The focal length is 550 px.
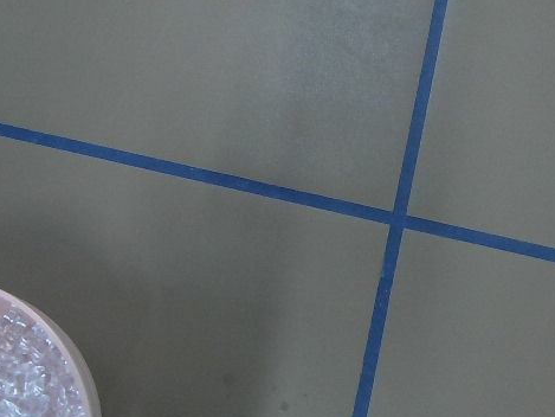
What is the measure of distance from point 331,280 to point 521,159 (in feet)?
0.57

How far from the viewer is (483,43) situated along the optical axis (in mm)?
439

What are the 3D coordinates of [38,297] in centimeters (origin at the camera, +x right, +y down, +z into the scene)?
(-17.9, 6.7, 40.7)

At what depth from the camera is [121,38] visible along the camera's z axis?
0.44 metres

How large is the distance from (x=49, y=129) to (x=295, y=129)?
196 millimetres

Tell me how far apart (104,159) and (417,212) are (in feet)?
0.80

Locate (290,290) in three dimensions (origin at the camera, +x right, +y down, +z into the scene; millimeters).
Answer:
(9, 61, 407)

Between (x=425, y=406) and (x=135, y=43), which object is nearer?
(x=425, y=406)

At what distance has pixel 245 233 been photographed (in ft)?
1.36

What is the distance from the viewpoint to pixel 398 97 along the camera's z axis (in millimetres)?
431

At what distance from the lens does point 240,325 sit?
404 mm

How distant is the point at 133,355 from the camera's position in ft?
1.31

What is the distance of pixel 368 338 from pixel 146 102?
249 millimetres

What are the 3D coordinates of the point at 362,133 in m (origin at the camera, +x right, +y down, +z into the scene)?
(0.066, -0.059, 0.427)

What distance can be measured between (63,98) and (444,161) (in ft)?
1.00

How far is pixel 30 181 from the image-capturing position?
0.42 meters

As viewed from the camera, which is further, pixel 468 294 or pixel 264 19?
pixel 264 19

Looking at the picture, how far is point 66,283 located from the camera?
409mm

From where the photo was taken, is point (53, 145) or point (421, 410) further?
point (53, 145)

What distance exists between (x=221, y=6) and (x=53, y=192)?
0.20m

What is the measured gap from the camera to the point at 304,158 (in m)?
0.42
